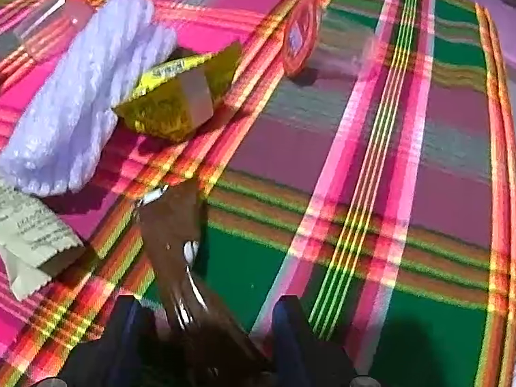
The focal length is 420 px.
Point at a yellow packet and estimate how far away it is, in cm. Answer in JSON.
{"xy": [177, 94], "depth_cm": 15.3}
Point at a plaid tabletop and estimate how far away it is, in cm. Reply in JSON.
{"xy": [378, 169], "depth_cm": 16.2}
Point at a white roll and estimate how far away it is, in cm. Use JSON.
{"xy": [84, 94], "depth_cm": 14.5}
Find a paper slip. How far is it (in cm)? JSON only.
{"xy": [13, 217], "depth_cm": 13.5}
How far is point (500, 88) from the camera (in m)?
0.20
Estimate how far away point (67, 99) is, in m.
0.14
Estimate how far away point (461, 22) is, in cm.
24.4
